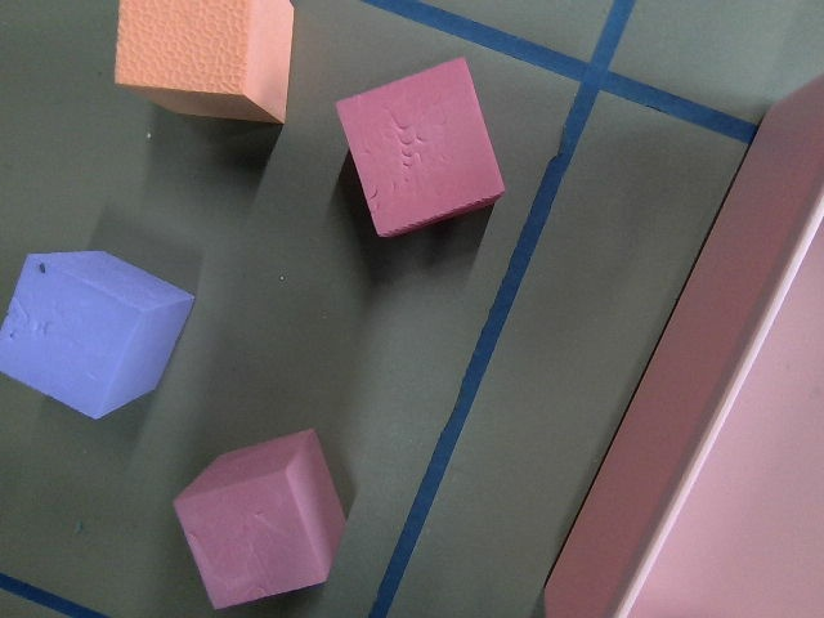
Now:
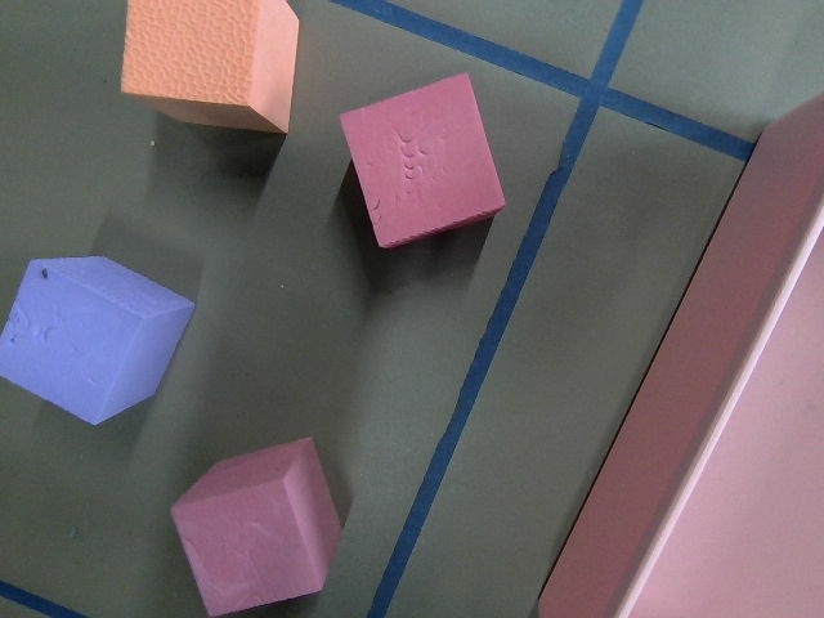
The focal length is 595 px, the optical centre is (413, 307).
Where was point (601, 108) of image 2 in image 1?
[601, 92]
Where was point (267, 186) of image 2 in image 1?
[264, 176]
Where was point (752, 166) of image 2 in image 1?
[755, 148]
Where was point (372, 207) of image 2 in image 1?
[370, 196]
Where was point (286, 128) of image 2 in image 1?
[282, 117]
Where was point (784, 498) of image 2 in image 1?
[790, 484]
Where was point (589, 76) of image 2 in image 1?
[588, 60]
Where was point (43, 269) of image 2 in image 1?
[40, 264]
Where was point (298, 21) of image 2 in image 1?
[292, 8]
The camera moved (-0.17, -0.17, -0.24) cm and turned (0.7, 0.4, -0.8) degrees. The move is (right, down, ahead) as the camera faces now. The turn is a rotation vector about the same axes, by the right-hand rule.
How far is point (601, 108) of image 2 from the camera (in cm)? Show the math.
In image 1: (601, 92)
Lens distortion: small
Corrected for the turn = (601, 92) rotated by (-0.7, -0.4, 0.8) degrees = (599, 103)
Disparity in y = 103 − 108 = -5 px, too small to triangulate
Depth ≈ 31.1 cm
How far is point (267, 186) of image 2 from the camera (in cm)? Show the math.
In image 1: (264, 176)
Lens distortion: small
Corrected for the turn = (264, 176) rotated by (-0.7, -0.4, 0.8) degrees = (262, 181)
Disparity in x = 262 − 267 = -5 px, too small to triangulate
Depth ≈ 32.5 cm
